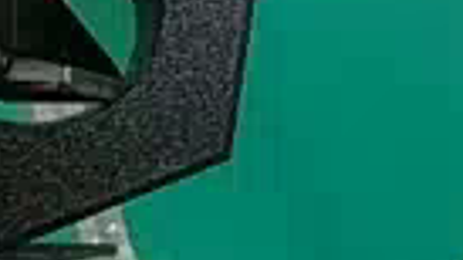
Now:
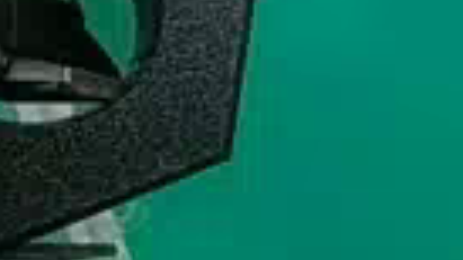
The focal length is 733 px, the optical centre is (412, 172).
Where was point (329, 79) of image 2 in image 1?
[333, 46]
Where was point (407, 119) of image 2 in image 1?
[409, 89]
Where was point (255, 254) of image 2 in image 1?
[253, 212]
